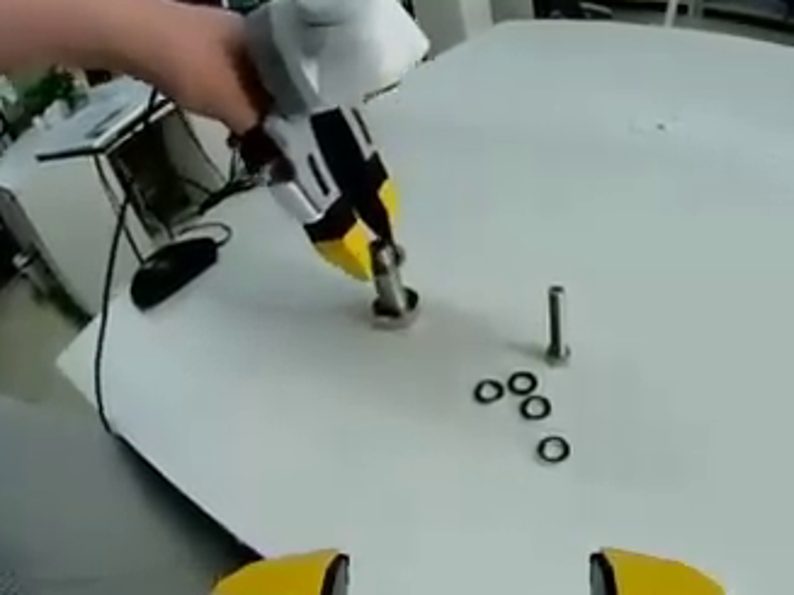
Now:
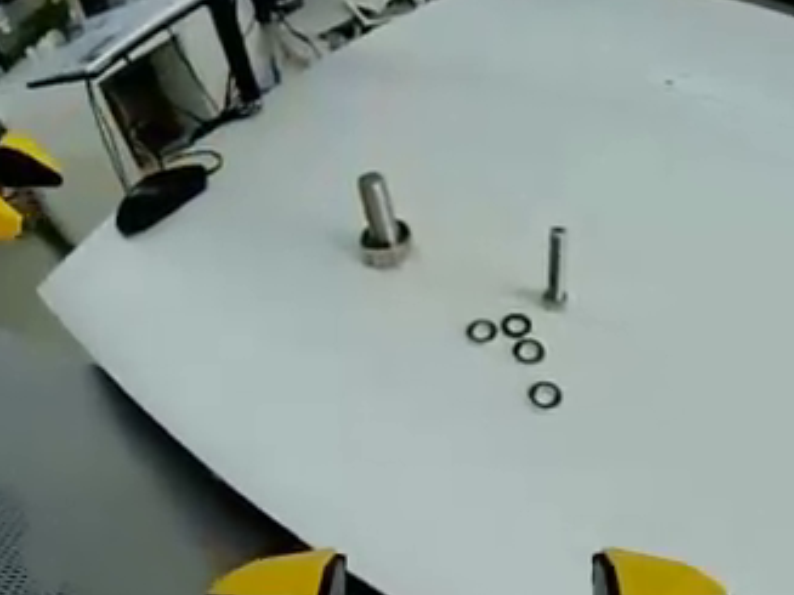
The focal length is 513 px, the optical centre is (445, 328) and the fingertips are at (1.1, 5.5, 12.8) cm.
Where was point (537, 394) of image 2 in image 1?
[546, 449]
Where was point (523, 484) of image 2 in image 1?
[532, 535]
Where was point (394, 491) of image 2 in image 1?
[407, 547]
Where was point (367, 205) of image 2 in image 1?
[377, 275]
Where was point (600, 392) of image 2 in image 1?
[608, 438]
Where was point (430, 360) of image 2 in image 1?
[441, 421]
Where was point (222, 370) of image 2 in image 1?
[240, 439]
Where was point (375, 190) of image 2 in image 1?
[383, 259]
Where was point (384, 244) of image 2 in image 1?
[395, 312]
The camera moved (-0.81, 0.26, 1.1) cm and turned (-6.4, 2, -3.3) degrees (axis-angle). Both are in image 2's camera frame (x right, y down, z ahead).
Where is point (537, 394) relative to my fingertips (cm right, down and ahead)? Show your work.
Same point in image 1: (546, 449)
Lens distortion: small
Without the rotation = (546, 449) rotated by (6.4, -2, 3.3) degrees = (520, 394)
Shift in x = 520 − 537 = -17 px
Pixels from centre = 520 − 445 = 75 px
Depth = (focal length × move right − pixels from centre × move ahead) / shift = (513 × (-0.81) − 75 × 1.1) / (-17) = (-415.53 − 82.5) / (-17) = -498.03 / (-17) = 29.3 cm
Right of the camera = (x − centre x) × depth / focal length = (537 − 445) × 29.3 / 513 = 5.3 cm
Down from the camera = (y − centre y) × depth / focal length = (394 − 328) × 29.3 / 513 = 3.8 cm
From the fingertips = (right, down, depth) − fingertips = (5.3, 3.8, 29.3) − (1.1, 5.5, 12.8) = (4.2, -1.7, 16.5) cm
Would closing now pinch that exact spot? no
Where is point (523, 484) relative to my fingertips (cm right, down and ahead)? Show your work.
Same point in image 1: (532, 535)
Lens distortion: too large to triangulate
Depth by eye ≈ 25.3 cm
Right of the camera ≈ 4.0 cm
Down from the camera ≈ 8.0 cm
From the fingertips = (right, down, depth) − fingertips = (4.0, 8.0, 25.3) − (1.1, 5.5, 12.8) = (2.9, 2.5, 12.5) cm
Would closing now pinch that exact spot? no
